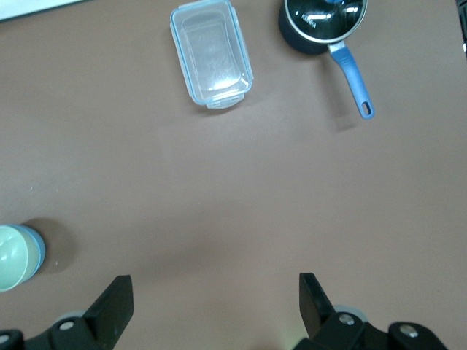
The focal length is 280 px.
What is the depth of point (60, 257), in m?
0.67
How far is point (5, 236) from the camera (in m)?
0.62
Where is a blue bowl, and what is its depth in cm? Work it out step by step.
Position in the image: (40, 249)
Endpoints: (22, 225), (22, 282)
Apparent size = 282 − 225 = 57 px
Real size ≈ 12.0 cm
Distance = focal length × real size ÷ apparent size = 280 × 12.0 ÷ 57 = 58.9 cm
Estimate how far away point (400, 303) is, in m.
0.69
